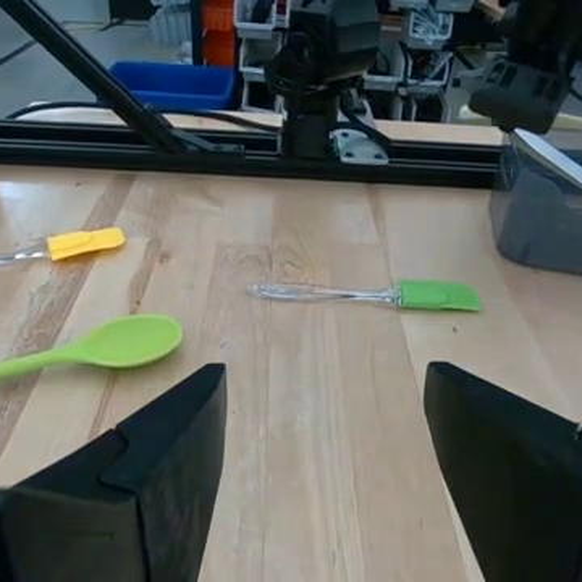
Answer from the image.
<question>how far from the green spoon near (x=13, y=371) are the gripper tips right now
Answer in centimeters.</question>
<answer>26.1 centimeters.</answer>
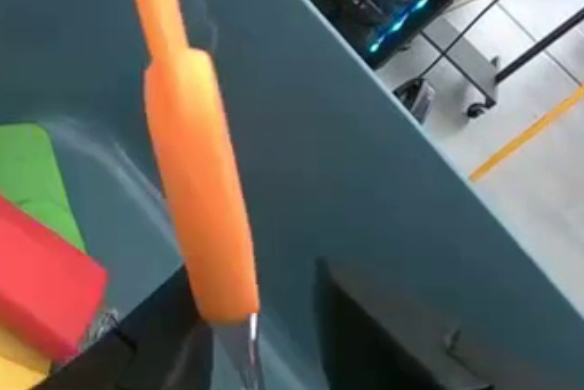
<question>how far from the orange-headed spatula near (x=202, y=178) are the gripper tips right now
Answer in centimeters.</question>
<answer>4.3 centimeters.</answer>
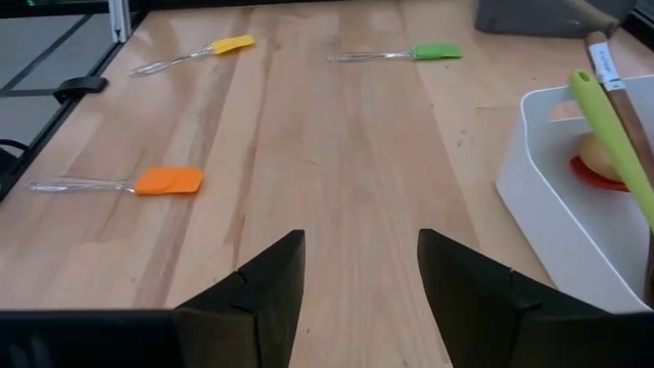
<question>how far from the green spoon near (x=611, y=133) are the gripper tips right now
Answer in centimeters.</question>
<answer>21.9 centimeters.</answer>
